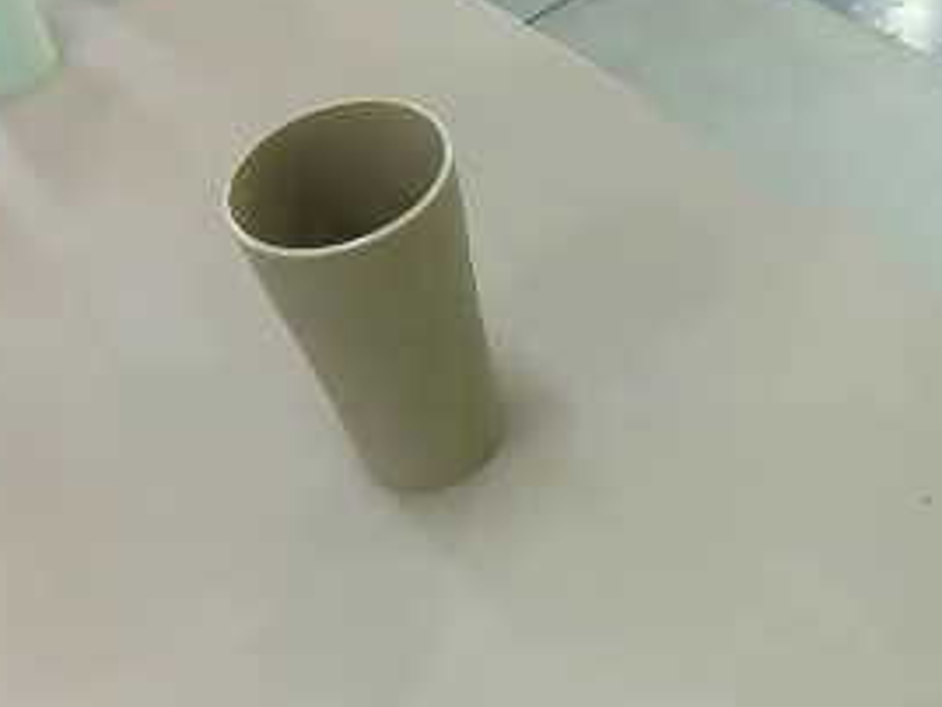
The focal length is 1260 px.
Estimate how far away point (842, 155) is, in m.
1.920
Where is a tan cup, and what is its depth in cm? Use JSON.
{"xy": [344, 187], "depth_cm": 49.6}
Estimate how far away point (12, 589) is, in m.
0.565
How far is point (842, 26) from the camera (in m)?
2.127
